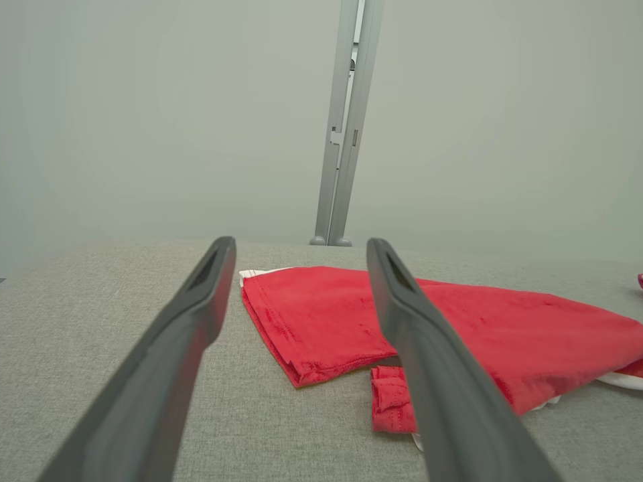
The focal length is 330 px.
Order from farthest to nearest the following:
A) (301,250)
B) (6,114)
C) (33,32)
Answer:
(6,114)
(33,32)
(301,250)

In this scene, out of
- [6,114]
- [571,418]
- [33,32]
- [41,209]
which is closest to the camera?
[571,418]

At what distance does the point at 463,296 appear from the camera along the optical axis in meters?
0.324

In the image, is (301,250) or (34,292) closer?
(34,292)

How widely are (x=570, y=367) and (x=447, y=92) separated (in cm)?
61.8

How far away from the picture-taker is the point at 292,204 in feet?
2.551

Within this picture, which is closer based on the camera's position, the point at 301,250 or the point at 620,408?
the point at 620,408

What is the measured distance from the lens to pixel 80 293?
0.326m

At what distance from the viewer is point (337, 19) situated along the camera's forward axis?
24.51 inches

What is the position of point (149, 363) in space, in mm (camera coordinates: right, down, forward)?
(-34, 24, 62)

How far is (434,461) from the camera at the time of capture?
6.2cm

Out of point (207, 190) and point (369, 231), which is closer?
point (207, 190)

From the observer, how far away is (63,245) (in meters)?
0.739

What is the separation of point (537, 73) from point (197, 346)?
0.891 metres

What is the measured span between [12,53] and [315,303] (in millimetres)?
776

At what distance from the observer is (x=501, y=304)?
0.317 metres

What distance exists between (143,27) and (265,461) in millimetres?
730

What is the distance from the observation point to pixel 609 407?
285 millimetres

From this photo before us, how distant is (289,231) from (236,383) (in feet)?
1.878

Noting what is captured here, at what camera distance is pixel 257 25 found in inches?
23.86

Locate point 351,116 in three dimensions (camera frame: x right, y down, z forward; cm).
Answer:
(6.4, -27.0, 70.8)

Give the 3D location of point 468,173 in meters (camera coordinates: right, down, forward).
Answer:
(0.343, -0.159, 0.797)

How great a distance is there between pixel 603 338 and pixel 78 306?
0.475 meters
